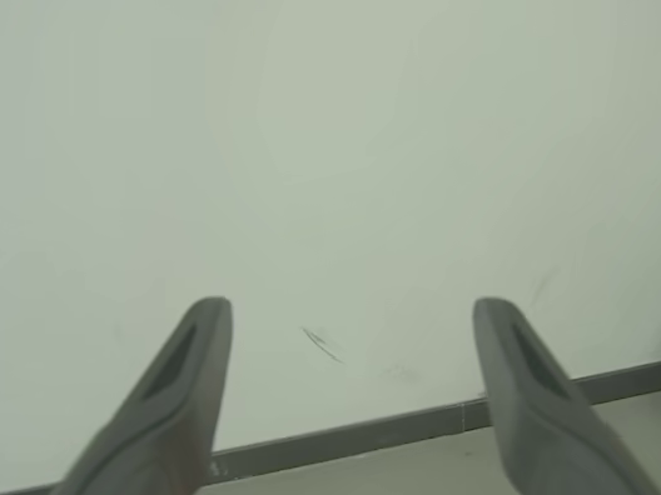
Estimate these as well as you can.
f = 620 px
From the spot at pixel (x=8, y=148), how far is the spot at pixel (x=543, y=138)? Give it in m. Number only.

0.494

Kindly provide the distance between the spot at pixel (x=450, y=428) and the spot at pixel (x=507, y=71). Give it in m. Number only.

0.425

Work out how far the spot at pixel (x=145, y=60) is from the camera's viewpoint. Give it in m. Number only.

0.522

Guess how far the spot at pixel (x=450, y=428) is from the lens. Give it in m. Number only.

0.737

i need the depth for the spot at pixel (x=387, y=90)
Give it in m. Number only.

0.550

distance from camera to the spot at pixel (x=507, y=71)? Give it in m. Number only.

0.550

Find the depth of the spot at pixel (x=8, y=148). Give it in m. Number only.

0.547

